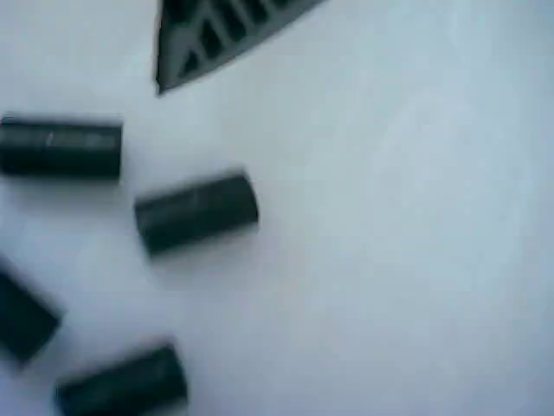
Distance of the spot at (548, 104) from the lens, in cm? No need to be exact. 25
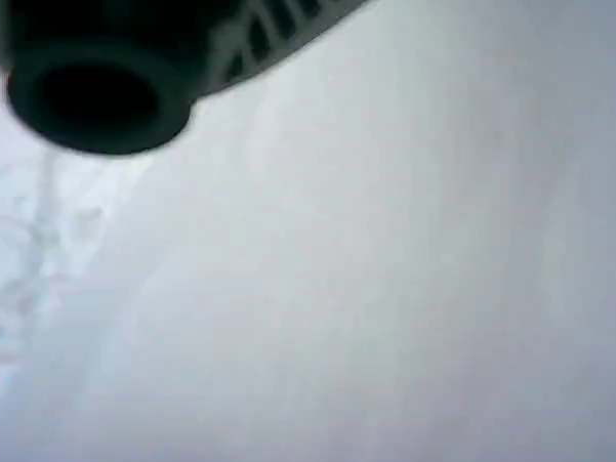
Distance of the spot at (570, 252) from the lens, in cm? No need to be exact. 23
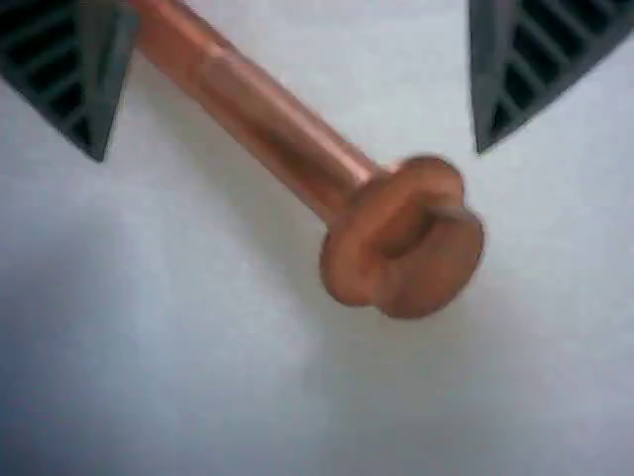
Distance of the spot at (631, 271) from the lens, in cm? No need to be exact. 13
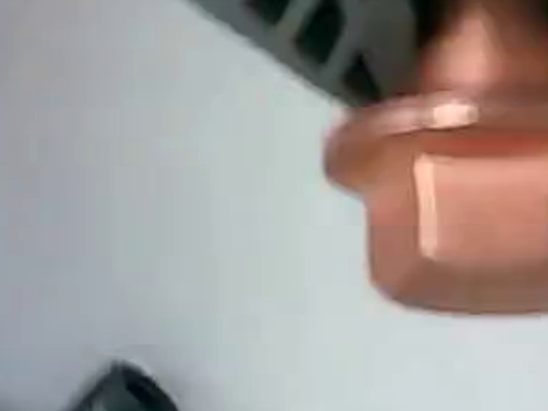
Distance of the spot at (37, 202) from the lens, in cm? No need to be exact. 30
